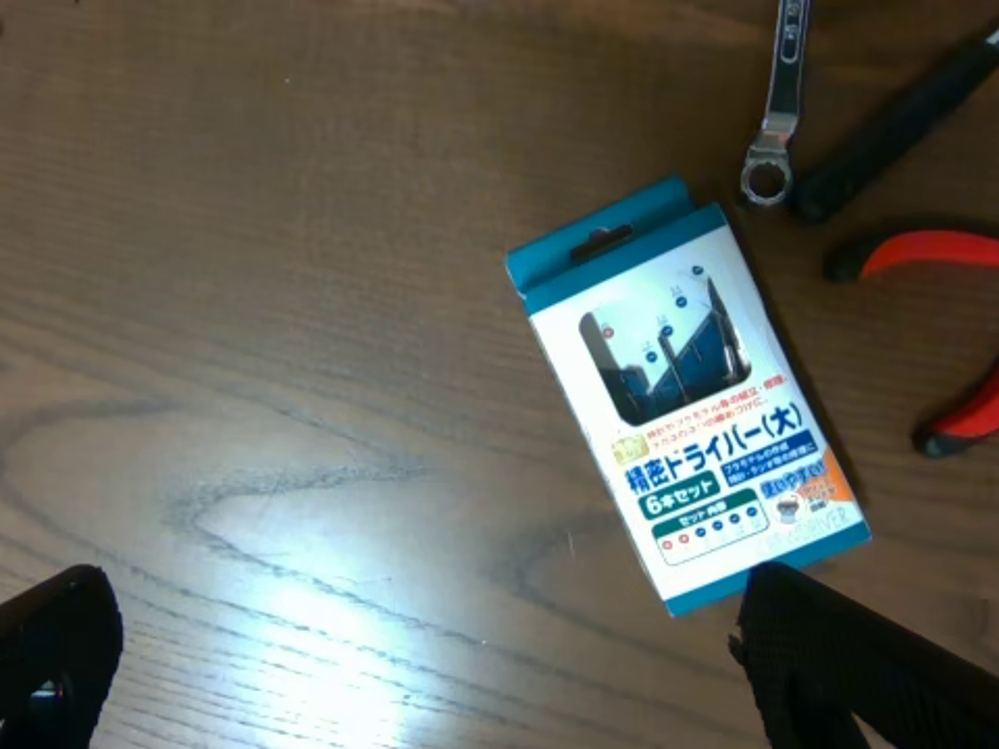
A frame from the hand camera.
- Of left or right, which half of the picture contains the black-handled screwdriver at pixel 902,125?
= right
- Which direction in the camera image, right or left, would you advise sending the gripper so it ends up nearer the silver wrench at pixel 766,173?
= right
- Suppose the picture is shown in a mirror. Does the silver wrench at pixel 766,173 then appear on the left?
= yes
